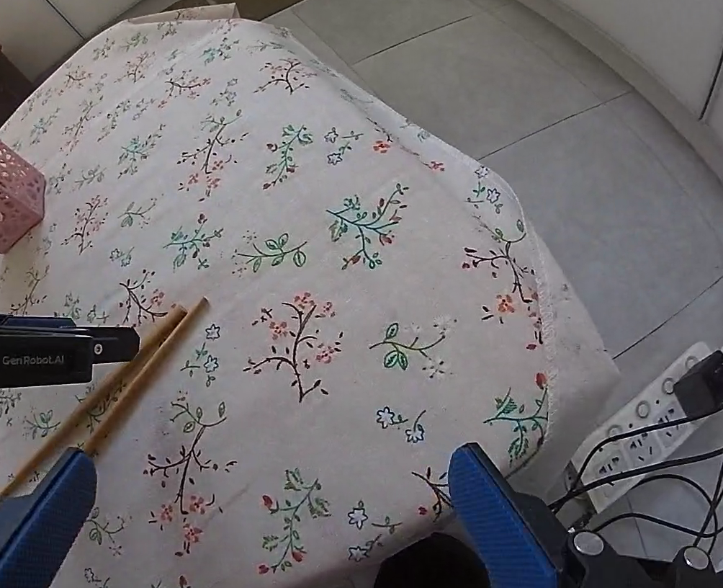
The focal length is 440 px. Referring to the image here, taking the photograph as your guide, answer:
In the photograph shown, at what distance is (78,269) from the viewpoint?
0.288 metres

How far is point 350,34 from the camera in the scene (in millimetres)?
733

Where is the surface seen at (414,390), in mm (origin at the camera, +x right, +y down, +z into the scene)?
(25, 44, 201)

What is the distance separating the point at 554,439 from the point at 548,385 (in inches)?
1.01

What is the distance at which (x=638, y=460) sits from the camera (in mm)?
362

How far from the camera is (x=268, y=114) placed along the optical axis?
0.300m

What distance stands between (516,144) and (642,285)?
24.6 centimetres

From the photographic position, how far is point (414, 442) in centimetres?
19.3

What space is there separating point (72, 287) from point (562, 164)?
57.0 centimetres

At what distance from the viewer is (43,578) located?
58mm

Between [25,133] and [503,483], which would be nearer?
[503,483]

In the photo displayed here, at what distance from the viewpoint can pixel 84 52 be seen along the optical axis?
440 millimetres

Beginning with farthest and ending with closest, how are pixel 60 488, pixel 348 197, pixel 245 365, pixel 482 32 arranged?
pixel 482 32, pixel 348 197, pixel 245 365, pixel 60 488

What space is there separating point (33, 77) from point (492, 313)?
137.5cm

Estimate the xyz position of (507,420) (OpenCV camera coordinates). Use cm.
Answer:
(6.7, 5.5, 18.8)

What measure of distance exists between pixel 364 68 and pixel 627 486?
2.287 feet

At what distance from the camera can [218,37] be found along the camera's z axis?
0.369 meters

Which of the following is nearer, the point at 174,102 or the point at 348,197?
the point at 348,197

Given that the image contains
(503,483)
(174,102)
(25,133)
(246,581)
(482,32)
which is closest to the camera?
(503,483)

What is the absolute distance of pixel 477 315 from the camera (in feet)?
0.683

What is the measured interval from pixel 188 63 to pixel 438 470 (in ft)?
1.312

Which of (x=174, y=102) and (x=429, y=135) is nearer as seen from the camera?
(x=429, y=135)

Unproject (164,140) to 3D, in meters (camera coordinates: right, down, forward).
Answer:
(-0.154, -0.129, 0.321)
